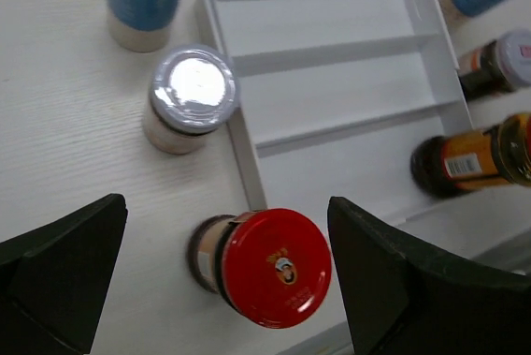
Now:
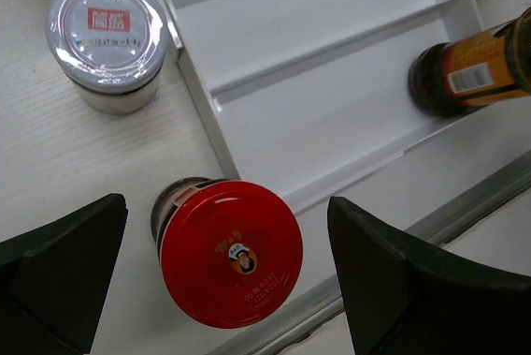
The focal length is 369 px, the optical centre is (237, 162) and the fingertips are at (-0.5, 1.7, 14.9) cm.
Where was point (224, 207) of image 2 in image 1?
[276, 227]
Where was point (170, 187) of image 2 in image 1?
[209, 220]
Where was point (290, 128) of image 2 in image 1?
[312, 186]
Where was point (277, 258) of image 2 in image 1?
[311, 275]
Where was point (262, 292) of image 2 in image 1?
[298, 301]
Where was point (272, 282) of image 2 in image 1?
[306, 294]
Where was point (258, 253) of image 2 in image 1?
[298, 268]
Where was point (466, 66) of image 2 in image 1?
[460, 155]
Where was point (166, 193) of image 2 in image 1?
[206, 224]
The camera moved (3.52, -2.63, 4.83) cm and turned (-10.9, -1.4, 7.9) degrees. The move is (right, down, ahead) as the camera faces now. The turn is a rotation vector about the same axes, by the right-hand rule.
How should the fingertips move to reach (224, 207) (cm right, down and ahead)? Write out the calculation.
Same point in image 1: (276, 227)
Lens distortion: small
Without the rotation = (276, 227) rotated by (10.9, 1.4, -7.9) degrees = (288, 150)
Disparity in x = 288 − 224 = 64 px
Pixels from centre = 288 − 237 = 51 px
Depth = (focal length × move right − pixels from centre × move ahead) ÷ disparity = (369 × 3.52 − 51 × 4.83) ÷ 64 = (1298.88 − 246.33) ÷ 64 = 1052.55 ÷ 64 = 16.4 cm
Right of the camera = (x − centre x) × depth ÷ focal length = (224 − 237) × 16.4 ÷ 369 = -0.6 cm
Down from the camera = (y − centre y) × depth ÷ focal length = (207 − 162) × 16.4 ÷ 369 = 2.0 cm
From the fingertips = (right, down, depth) − fingertips = (-0.6, 2.0, 16.4) − (-0.5, 1.7, 14.9) = (-0.1, 0.3, 1.5) cm
Between the fingers? maybe
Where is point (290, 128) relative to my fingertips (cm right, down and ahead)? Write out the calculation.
Same point in image 1: (312, 186)
Lens distortion: small
Without the rotation = (312, 186) rotated by (10.9, 1.4, -7.9) degrees = (320, 104)
Disparity in x = 320 − 290 = 30 px
Pixels from centre = 320 − 237 = 83 px
Depth = (focal length × move right − pixels from centre × move ahead) ÷ disparity = (369 × 3.52 − 83 × 4.83) ÷ 30 = (1298.88 − 400.89) ÷ 30 = 897.99 ÷ 30 = 29.9 cm
Right of the camera = (x − centre x) × depth ÷ focal length = (290 − 237) × 29.9 ÷ 369 = 4.3 cm
Down from the camera = (y − centre y) × depth ÷ focal length = (128 − 162) × 29.9 ÷ 369 = -2.8 cm
From the fingertips = (right, down, depth) − fingertips = (4.3, -2.8, 29.9) − (-0.5, 1.7, 14.9) = (4.8, -4.5, 15.0) cm
Between the fingers? no
